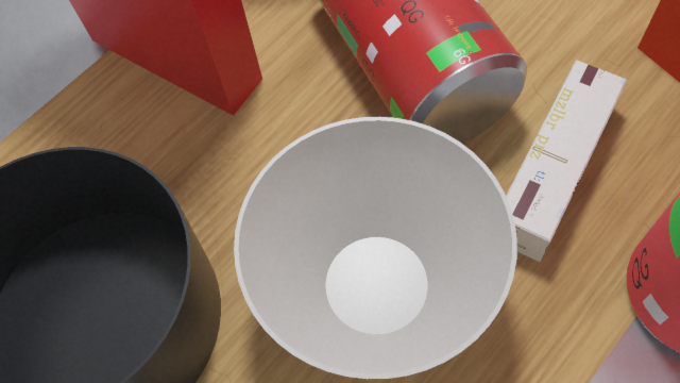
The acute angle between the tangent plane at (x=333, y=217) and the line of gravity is 31 deg.
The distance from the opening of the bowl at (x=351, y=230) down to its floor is 6 cm.
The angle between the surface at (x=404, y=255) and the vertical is 90 deg.
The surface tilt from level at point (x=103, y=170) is 89 deg.
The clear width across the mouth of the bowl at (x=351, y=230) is 11 cm.
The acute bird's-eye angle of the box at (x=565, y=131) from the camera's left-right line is 60 deg.
